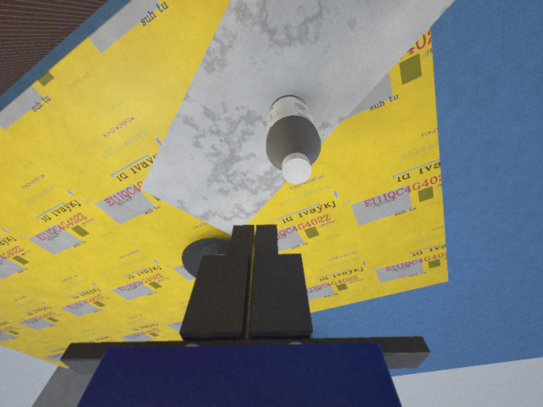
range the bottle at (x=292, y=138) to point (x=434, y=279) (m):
0.682
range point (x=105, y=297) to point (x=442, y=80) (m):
1.644
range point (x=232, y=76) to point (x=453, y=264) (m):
2.278
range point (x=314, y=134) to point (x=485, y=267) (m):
2.436
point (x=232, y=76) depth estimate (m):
0.355
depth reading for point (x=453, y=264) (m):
1.860
